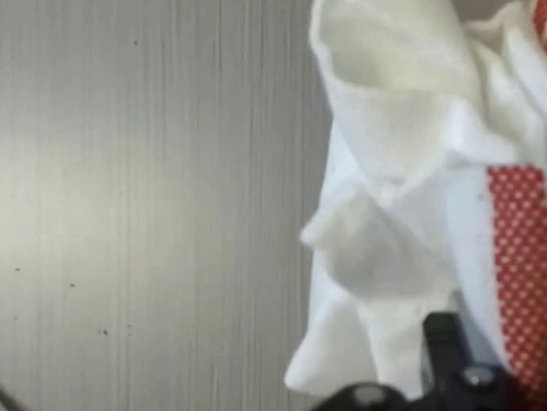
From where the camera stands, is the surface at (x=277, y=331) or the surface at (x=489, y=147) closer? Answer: Pretty sure it's the surface at (x=489, y=147).
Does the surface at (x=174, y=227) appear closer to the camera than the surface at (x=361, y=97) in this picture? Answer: no
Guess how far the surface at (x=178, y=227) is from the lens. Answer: The depth is 0.349 m.
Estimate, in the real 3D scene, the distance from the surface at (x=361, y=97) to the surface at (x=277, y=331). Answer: Best guess: 0.202 m.
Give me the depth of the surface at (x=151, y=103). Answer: I'd estimate 0.352 m.
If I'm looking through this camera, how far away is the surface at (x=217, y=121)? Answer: The surface at (x=217, y=121) sits about 0.347 m away.
